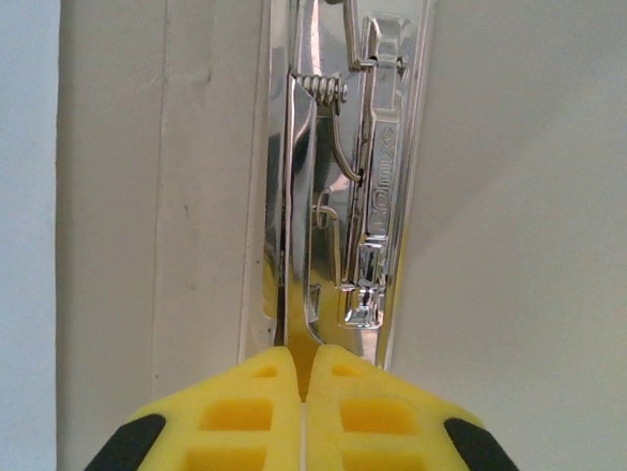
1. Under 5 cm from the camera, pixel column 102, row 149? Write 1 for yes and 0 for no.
0
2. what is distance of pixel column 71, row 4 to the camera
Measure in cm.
8.5 cm.
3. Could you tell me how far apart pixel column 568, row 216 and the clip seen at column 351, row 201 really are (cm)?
5.6 cm.
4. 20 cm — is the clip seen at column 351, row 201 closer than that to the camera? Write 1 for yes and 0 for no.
1
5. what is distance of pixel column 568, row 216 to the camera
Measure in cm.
10.4 cm.
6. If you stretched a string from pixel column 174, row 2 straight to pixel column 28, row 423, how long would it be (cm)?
9.9 cm.
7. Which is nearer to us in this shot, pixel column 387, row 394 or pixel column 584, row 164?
Pixel column 387, row 394.
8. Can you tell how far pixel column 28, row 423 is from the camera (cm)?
9.3 cm.
